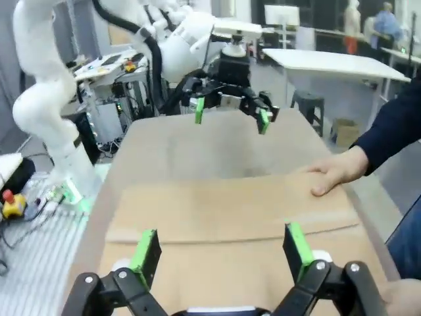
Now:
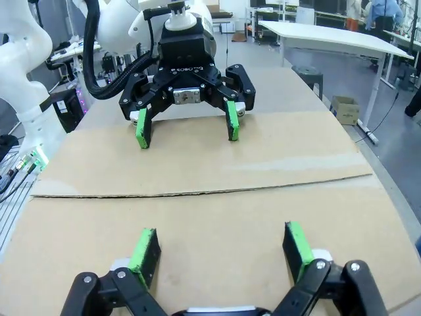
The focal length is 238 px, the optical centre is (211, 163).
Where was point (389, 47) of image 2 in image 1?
[387, 70]
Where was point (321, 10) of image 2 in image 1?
[320, 27]
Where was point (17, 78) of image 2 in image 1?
[50, 117]
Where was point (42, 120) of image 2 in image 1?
[74, 155]
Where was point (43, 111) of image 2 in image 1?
[76, 148]
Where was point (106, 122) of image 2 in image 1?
[138, 162]
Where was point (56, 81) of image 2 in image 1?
hidden
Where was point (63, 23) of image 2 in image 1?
[68, 42]
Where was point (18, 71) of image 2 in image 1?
[51, 111]
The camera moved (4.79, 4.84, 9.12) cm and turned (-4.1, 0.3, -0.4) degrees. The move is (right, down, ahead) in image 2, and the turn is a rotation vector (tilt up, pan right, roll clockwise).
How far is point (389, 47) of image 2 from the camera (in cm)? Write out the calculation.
Match in image 1: (387, 70)
Lens distortion: too large to triangulate
Depth ~ 120.1 cm
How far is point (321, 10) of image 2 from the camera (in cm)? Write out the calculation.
Match in image 1: (320, 27)
Lens distortion: too large to triangulate
Depth ~ 399.4 cm
